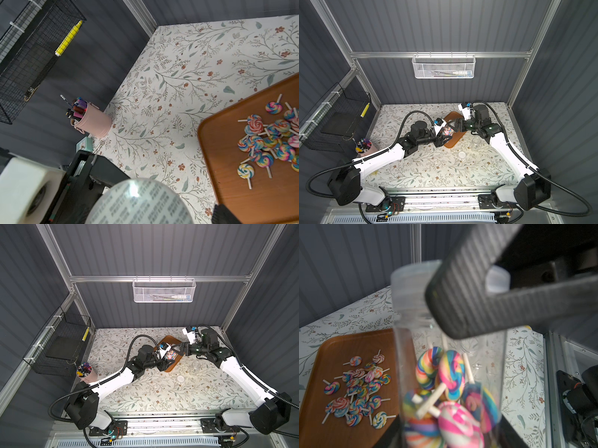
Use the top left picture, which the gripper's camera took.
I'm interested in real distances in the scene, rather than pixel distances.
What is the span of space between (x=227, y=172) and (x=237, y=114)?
12.2 centimetres

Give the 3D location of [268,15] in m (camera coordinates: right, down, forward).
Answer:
(0.314, -0.236, 0.440)

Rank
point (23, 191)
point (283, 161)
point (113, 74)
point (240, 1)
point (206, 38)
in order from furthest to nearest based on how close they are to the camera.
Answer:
point (113, 74) → point (206, 38) → point (240, 1) → point (283, 161) → point (23, 191)

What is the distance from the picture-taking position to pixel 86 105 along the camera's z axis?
23.25 inches

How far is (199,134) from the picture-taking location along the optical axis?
1.287 ft

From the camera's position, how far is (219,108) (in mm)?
400

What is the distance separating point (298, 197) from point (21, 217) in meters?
0.345

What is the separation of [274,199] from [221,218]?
10.21 inches

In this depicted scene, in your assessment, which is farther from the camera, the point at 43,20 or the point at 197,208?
the point at 43,20

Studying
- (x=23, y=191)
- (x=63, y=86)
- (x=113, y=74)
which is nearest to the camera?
(x=23, y=191)

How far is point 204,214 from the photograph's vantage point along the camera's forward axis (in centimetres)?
31.5

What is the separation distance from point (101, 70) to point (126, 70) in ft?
0.416

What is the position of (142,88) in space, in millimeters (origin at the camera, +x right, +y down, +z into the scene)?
(-27, -85, 638)

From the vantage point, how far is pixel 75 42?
654mm

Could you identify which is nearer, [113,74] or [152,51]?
[152,51]

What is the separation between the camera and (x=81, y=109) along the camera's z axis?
580mm

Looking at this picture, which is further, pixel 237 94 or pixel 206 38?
pixel 206 38

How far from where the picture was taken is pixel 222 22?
0.529m

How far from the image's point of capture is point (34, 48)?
0.555 meters

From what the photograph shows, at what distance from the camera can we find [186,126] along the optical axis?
43.6 centimetres

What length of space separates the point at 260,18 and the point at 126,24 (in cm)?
51.4

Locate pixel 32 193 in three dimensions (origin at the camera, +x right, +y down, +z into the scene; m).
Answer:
(-0.059, 0.039, 0.084)

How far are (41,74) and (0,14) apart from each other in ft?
0.681
